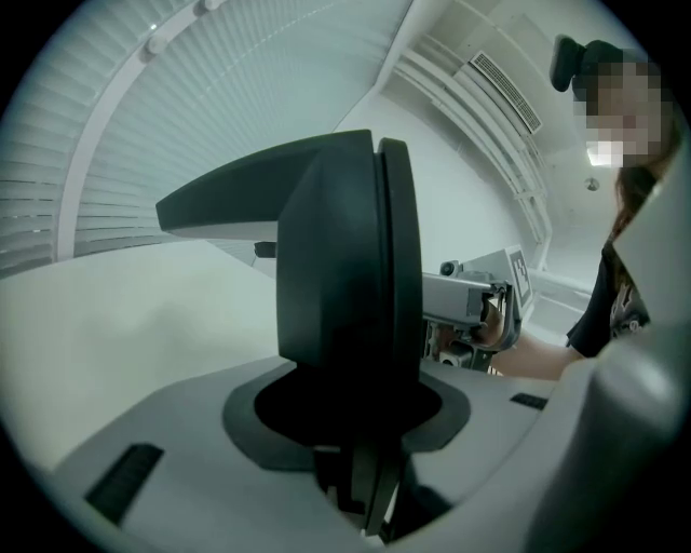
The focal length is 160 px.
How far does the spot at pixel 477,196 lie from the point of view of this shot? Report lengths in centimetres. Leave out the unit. 153.8
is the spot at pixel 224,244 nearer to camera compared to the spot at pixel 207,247 No
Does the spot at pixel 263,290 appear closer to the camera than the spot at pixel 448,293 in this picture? No
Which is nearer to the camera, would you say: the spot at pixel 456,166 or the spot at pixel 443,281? spot at pixel 443,281
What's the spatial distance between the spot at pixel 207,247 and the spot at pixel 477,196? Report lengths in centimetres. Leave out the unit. 247.1
